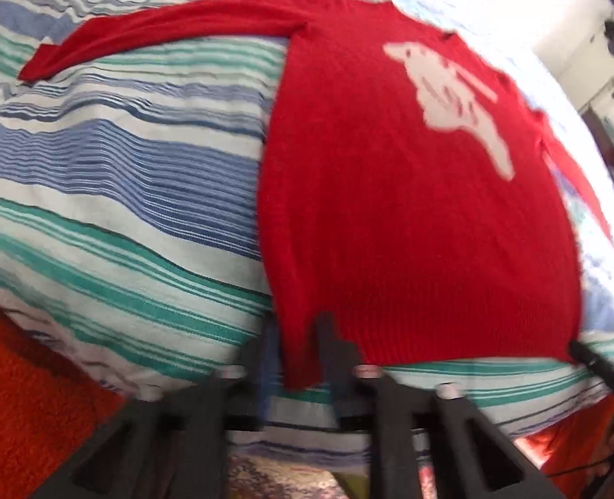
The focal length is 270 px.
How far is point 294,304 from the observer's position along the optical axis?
108mm

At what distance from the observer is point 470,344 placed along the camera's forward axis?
12.4 cm

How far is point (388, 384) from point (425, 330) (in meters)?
0.060

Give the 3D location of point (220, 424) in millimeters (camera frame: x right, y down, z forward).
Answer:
(-21, 44, 56)

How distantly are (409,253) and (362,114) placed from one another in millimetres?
99

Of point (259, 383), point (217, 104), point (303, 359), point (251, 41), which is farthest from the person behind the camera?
point (251, 41)

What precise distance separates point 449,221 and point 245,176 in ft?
0.384

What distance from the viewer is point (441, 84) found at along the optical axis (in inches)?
8.29

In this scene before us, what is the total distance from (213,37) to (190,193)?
0.578 feet

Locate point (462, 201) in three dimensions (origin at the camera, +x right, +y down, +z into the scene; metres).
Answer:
(0.101, -0.032, 0.155)

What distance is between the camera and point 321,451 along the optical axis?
9.5cm

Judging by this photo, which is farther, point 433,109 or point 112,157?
point 433,109

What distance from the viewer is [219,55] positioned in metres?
0.169

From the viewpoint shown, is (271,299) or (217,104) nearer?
(271,299)

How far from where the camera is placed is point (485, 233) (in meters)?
0.151

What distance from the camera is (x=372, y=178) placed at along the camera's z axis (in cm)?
14.4

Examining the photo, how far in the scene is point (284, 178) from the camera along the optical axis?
13.3 centimetres

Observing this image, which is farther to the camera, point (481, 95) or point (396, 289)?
point (481, 95)

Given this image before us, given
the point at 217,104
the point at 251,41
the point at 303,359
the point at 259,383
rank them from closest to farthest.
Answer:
the point at 259,383
the point at 303,359
the point at 217,104
the point at 251,41

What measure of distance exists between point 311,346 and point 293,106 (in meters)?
0.139

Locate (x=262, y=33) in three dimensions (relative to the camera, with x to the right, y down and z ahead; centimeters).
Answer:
(-3.9, -20.2, 19.4)

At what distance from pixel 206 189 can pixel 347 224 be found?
2.73 inches

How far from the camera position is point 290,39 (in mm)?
196
